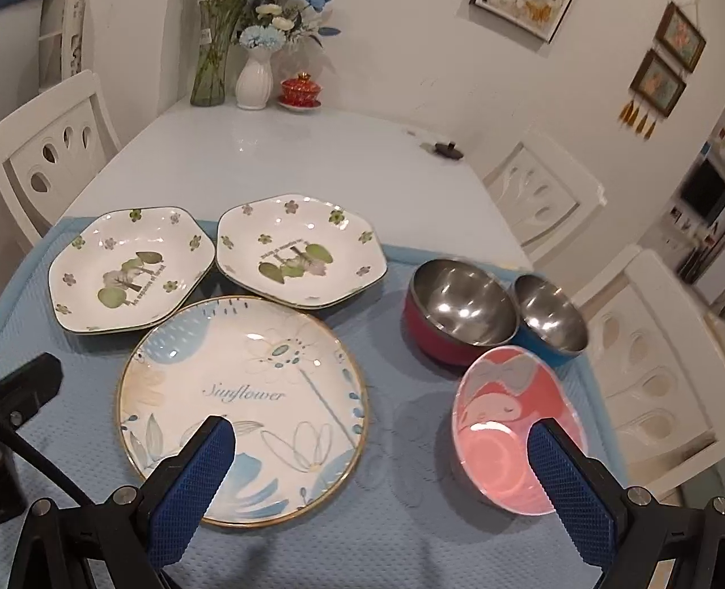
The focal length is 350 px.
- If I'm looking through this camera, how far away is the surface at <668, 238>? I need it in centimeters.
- The depth is 280.8 cm.
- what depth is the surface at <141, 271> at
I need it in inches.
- Estimated at 12.7 in.
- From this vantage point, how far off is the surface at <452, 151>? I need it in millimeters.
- 811 mm or so.
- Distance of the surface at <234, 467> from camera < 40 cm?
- yes
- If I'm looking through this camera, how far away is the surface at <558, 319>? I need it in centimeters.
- I'd say 38.0 cm.
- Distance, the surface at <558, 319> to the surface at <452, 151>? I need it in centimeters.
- Around 58.4 cm, point to point.
